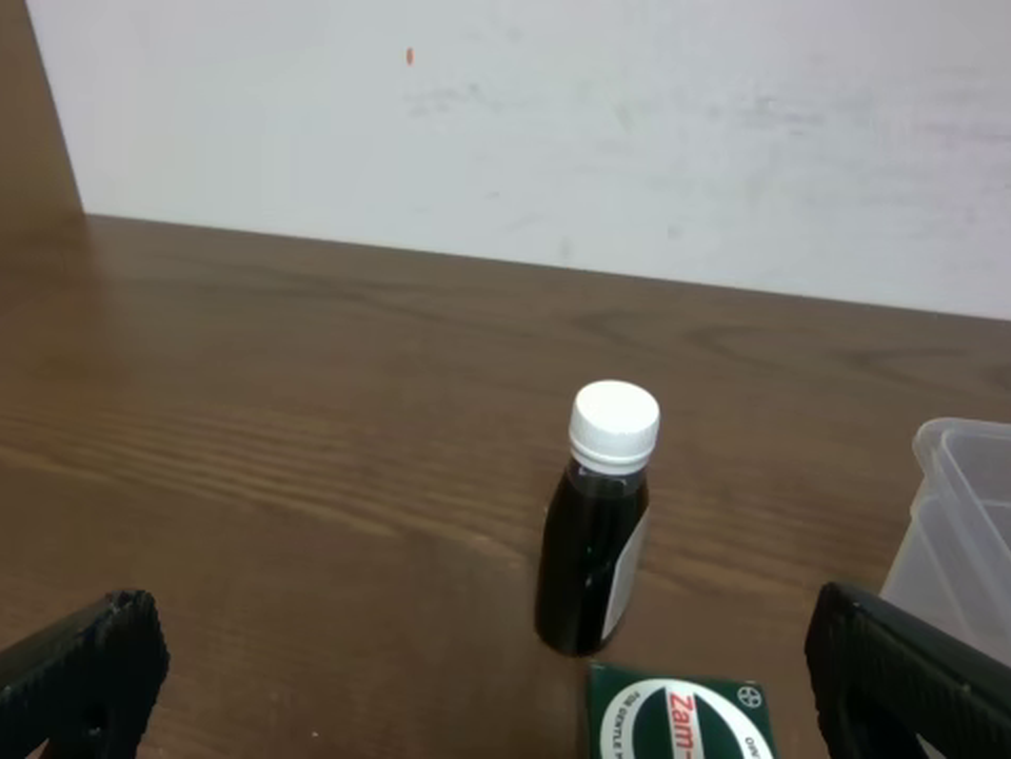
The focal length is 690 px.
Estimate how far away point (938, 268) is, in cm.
54.0
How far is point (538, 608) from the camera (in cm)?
28.3
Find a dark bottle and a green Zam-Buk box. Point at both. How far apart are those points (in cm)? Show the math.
Dark bottle: at (599, 507), depth ~ 24.3 cm
Green Zam-Buk box: at (660, 717), depth ~ 22.8 cm
Offset across the image ~ 7.1 cm
Depth offset = 24.3 - 22.8 = 1.5 cm
Total distance = sqrt(offset across the image**2 + depth offset**2) = sqrt(7.1**2 + 1.5**2) = 7.3 cm
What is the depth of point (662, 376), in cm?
46.6
